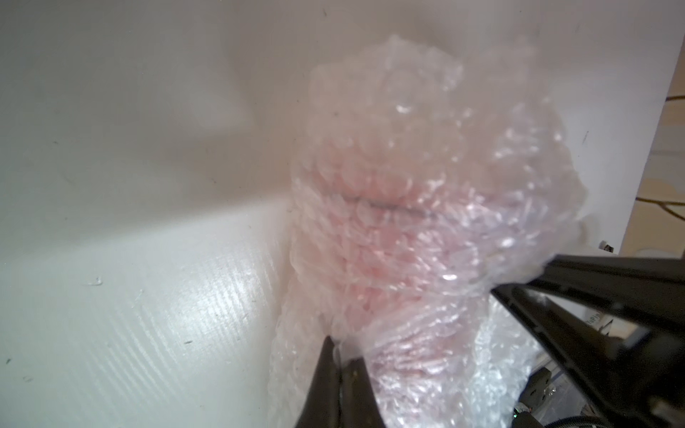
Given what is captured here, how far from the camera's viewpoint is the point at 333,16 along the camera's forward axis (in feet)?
0.405

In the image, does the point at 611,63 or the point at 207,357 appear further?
the point at 611,63

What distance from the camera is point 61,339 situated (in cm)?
11.0

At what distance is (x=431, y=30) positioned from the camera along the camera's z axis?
0.147m

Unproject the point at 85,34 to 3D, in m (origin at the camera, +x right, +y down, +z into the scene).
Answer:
(-0.096, -0.063, 0.090)

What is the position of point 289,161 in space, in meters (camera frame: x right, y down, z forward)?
(-0.028, -0.026, 0.132)

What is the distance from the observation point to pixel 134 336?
12.3 cm

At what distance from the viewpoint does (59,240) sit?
0.101m

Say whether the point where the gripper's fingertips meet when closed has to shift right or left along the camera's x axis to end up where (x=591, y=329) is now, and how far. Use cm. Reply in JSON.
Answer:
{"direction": "right", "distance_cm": 12.6}

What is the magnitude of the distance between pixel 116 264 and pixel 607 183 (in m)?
0.507

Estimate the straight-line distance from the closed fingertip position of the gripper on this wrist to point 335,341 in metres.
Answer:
0.009

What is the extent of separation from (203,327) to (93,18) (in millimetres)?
140

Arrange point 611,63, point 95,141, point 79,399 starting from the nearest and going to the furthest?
point 95,141 → point 79,399 → point 611,63

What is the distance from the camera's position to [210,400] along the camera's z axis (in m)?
0.152

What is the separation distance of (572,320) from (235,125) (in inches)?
7.60

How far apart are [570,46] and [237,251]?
31.5 cm

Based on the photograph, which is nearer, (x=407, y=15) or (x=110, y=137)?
(x=110, y=137)

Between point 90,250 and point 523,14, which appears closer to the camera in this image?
point 90,250

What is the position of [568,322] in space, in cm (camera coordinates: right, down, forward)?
(11.5, 5.3, 12.1)

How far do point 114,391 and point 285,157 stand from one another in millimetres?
148

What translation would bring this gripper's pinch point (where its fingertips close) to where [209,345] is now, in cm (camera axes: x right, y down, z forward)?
(-7.8, 2.3, 4.7)

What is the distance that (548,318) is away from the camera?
122mm

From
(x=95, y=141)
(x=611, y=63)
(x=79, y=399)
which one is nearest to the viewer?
(x=95, y=141)

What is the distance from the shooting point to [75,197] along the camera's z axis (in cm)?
9.9

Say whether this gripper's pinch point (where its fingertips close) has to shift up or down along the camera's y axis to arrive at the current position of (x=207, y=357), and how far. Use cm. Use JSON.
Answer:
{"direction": "down", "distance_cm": 3.1}

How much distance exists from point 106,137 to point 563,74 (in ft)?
1.093

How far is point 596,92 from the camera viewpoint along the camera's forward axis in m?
0.249
